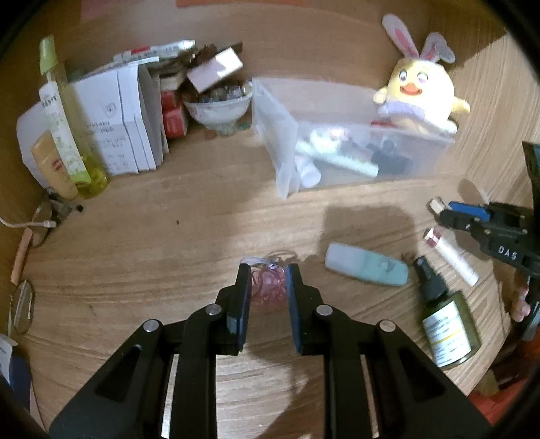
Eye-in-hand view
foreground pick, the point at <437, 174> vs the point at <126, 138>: The point at <126, 138>.
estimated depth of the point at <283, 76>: 31.1 centimetres.
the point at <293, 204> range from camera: 19.5 centimetres.
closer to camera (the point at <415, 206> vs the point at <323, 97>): The point at <415, 206>.
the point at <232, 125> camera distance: 28.2 centimetres.
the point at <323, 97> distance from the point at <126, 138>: 28.0 centimetres.
